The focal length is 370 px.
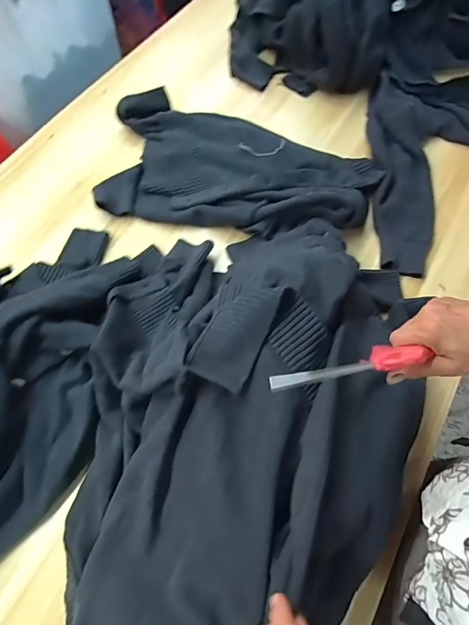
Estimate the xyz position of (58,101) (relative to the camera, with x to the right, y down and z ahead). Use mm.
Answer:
(-640, -767, 1336)

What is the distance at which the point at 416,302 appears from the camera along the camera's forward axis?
0.60 m

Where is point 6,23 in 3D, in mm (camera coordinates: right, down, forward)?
(-671, -850, 1081)

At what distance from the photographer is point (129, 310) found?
0.59 meters

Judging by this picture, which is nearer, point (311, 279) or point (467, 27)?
point (311, 279)

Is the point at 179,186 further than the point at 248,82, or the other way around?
the point at 248,82

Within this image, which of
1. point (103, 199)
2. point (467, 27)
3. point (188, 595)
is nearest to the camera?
point (188, 595)

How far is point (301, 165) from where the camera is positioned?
73.9 cm

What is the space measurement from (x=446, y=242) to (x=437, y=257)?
0.03 m

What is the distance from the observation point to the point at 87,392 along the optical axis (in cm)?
52.5

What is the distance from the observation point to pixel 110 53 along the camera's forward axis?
143.2cm

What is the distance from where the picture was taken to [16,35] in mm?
1125

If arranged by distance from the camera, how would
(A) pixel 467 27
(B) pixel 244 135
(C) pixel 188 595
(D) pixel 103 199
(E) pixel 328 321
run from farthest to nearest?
(A) pixel 467 27 → (B) pixel 244 135 → (D) pixel 103 199 → (E) pixel 328 321 → (C) pixel 188 595

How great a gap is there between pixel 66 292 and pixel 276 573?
1.488 feet

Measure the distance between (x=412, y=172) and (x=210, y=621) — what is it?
78.9 cm

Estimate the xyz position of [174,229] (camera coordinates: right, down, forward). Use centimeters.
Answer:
(-11.8, -16.1, 71.6)

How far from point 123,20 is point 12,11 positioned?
547 mm

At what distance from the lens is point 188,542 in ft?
1.26

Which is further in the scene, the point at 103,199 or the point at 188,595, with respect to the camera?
the point at 103,199

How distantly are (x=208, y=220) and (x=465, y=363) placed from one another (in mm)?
494

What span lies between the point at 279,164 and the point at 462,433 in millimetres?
1073

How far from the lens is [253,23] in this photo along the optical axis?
845 millimetres

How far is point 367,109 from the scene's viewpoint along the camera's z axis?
0.82m
